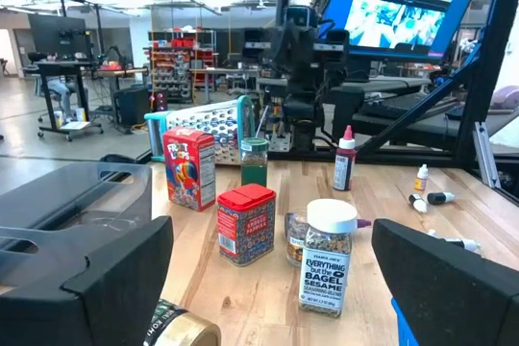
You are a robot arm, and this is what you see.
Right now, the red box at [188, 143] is 406 mm from the gripper tips.
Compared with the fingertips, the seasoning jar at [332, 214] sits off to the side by 72 mm to the right.
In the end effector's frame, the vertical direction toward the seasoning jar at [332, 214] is down.
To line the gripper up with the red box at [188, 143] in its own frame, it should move 102 mm to the left and 65 mm down.
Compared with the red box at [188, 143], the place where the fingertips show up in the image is lower.
